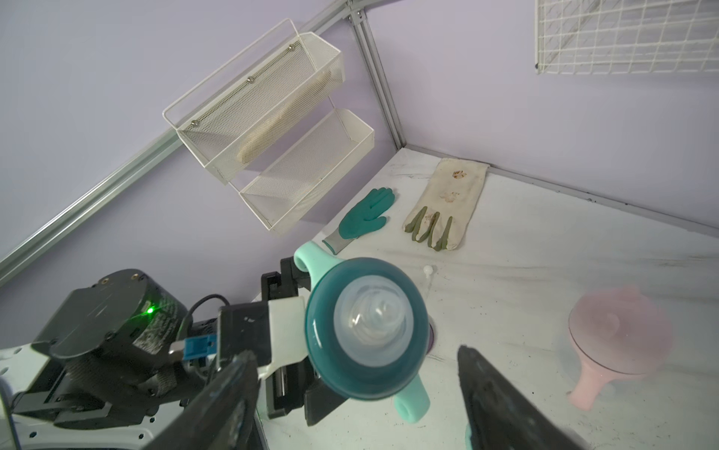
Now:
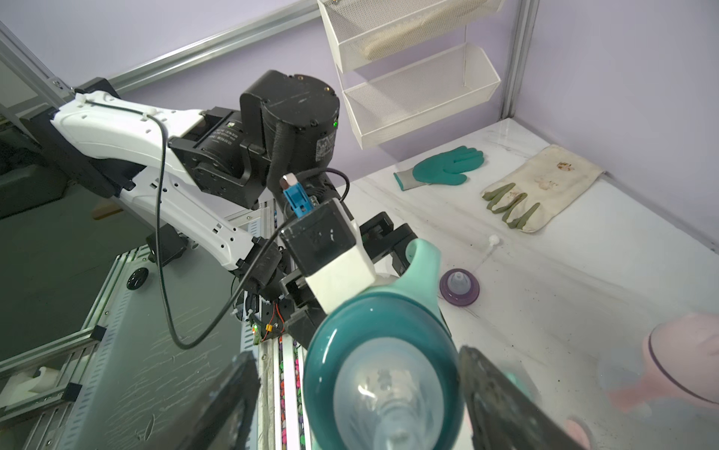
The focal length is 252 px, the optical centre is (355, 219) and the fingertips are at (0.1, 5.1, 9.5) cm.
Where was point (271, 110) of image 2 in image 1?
[58, 351]
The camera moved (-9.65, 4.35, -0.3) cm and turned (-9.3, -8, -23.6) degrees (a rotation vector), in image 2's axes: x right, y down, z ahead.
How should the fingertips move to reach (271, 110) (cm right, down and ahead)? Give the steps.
Match in image 1: (58, 351)
Lens distortion: small
With the camera's turn undone = (58, 351) rotated by (9.3, 8, 23.6) degrees = (122, 190)
Shift in x = 122 - 271 = -149 px
Pixels from centre = 122 - 355 = -233 px
Depth = (focal length * move right - pixels from centre * move ahead) / shift = (252 * (-9.65) - (-233) * (-0.3)) / (-149) = (-2431.8 - 69.9) / (-149) = -2501.7 / (-149) = 16.8 cm
Right of the camera ≈ -5.6 cm
Down from the camera ≈ -6.8 cm
From the fingertips = (right, down, depth) - fingertips = (-5.6, -6.8, 16.8) - (0.1, 5.1, 9.5) = (-5.7, -11.9, 7.3) cm
If I closed now, would that point be between the fingertips? no
